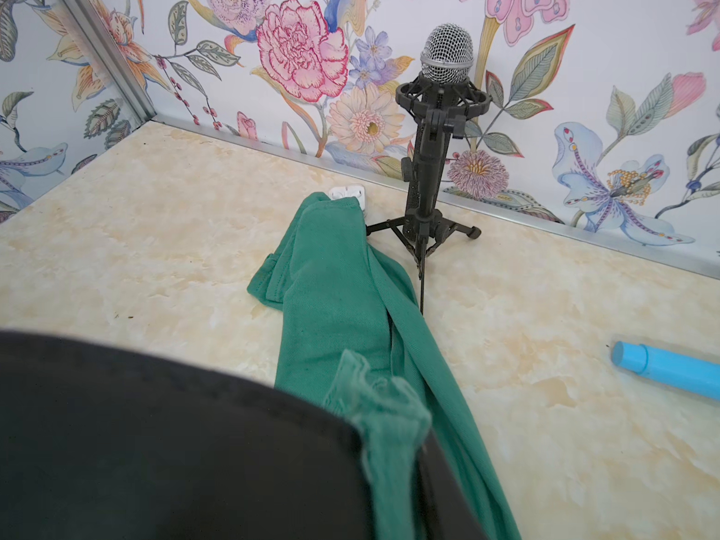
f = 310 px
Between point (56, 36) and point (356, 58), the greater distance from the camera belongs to point (56, 36).
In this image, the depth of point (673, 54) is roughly 11 inches.
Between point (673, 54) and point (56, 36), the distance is 36 inches.
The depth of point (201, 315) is 16 inches.
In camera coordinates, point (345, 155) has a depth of 22 inches.
